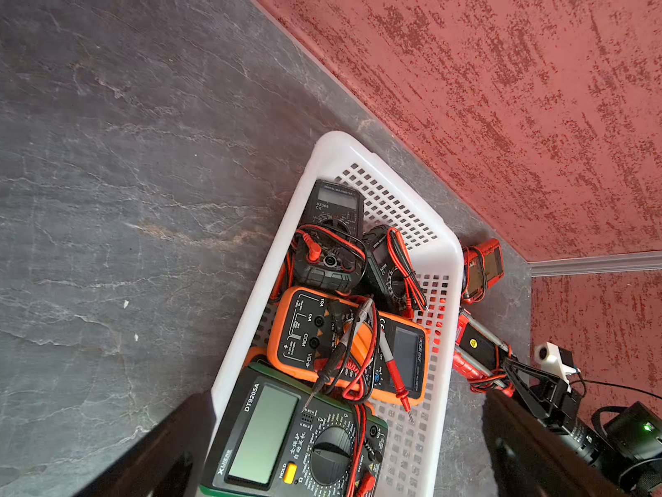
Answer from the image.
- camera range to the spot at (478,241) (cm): 62.5
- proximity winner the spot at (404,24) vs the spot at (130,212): spot at (130,212)
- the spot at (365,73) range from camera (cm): 43.6
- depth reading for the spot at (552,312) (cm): 76.3
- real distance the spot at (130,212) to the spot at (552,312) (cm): 97.5
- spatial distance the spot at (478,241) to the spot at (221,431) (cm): 60.4
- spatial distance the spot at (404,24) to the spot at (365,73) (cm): 8.9
